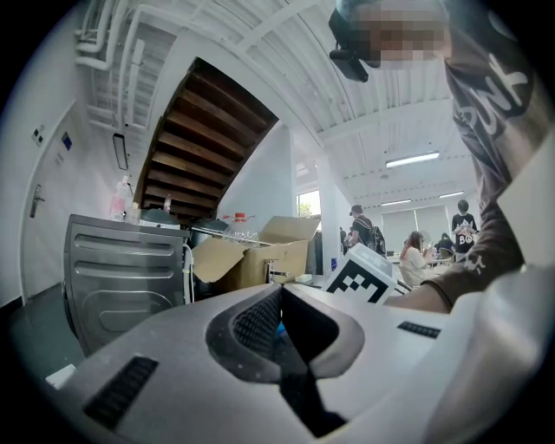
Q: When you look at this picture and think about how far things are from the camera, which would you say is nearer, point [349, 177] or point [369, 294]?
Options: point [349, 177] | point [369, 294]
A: point [369, 294]
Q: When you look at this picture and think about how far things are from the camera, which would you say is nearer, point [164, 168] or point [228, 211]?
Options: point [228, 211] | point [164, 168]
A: point [164, 168]
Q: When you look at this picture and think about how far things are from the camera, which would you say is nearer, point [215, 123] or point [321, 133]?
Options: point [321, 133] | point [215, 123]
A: point [215, 123]
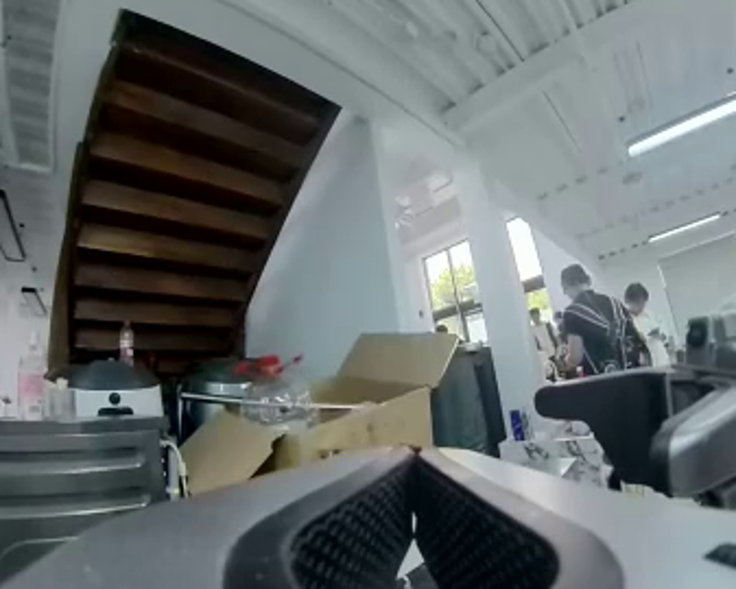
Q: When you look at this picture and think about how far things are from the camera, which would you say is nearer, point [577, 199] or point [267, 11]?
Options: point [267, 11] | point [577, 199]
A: point [267, 11]
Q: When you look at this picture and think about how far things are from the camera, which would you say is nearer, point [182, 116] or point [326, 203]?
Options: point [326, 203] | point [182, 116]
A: point [182, 116]
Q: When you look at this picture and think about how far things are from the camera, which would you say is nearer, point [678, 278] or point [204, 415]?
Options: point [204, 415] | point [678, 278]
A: point [204, 415]
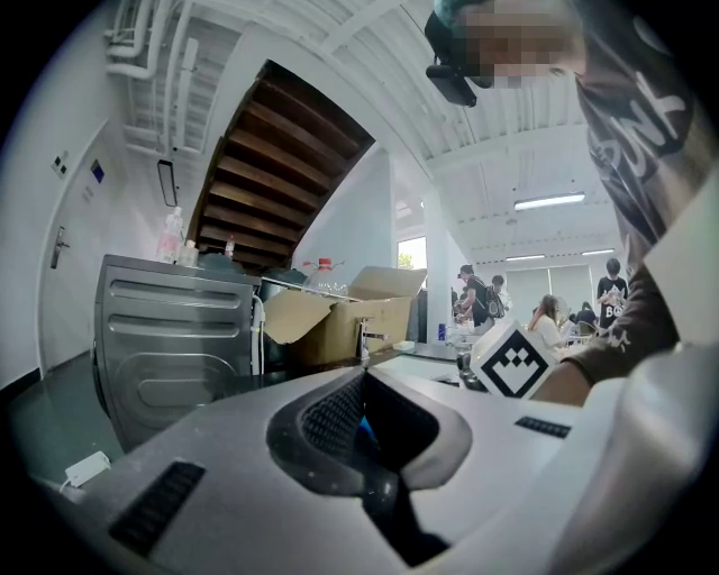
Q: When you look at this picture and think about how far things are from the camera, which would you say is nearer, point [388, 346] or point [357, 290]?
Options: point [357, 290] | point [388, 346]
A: point [388, 346]
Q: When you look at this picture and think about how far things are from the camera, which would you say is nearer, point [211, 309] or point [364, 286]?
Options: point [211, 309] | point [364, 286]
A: point [211, 309]
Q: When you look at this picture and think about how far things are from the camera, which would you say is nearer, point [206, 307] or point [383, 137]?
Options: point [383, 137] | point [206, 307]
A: point [206, 307]
